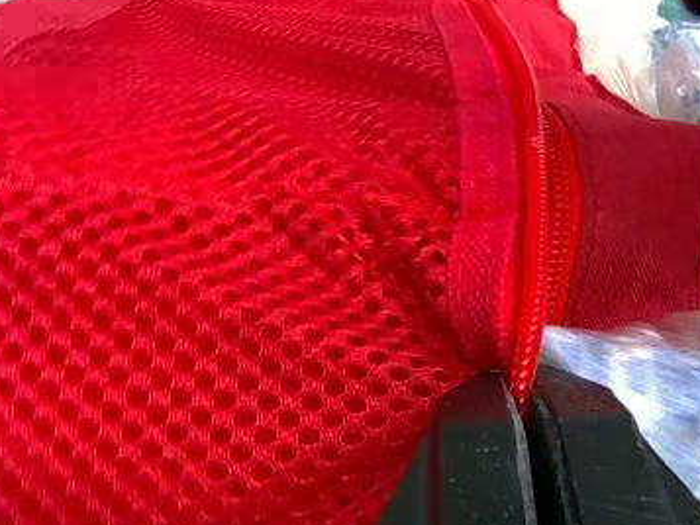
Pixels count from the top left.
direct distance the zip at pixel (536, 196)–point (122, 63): 10.7 cm
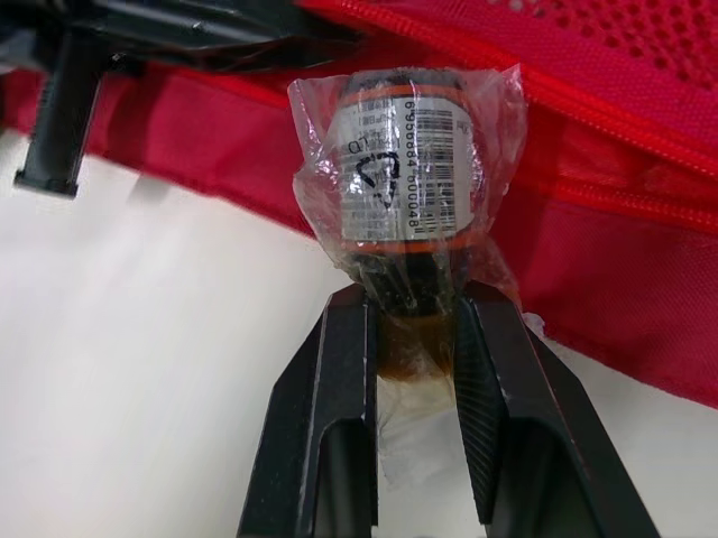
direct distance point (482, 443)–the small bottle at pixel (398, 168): 4.7 cm
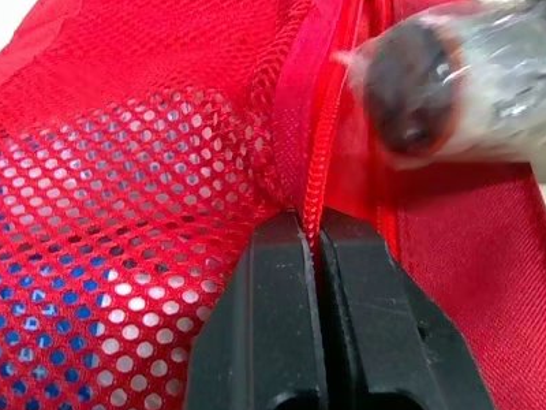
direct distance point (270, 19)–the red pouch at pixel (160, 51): 3.3 cm
